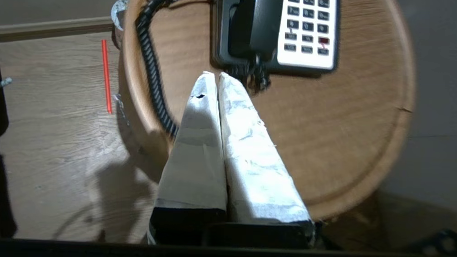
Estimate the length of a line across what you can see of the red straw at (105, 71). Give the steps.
Actual size ≈ 23.6 cm
Opposite edges: (103, 39), (109, 114)
Size in pixels = sqrt((109 - 103)^2 + (114 - 39)^2) = 75 px
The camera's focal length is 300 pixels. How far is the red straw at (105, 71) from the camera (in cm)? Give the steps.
Distance = focal length * actual size / size in pixels = 300 * 23.6 / 75 = 94.4 cm
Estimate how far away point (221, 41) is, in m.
0.313
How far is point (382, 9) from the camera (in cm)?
43.4
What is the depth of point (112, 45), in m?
0.941
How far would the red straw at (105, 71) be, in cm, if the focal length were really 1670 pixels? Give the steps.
Distance = focal length * actual size / size in pixels = 1670 * 23.6 / 75 = 525.5 cm
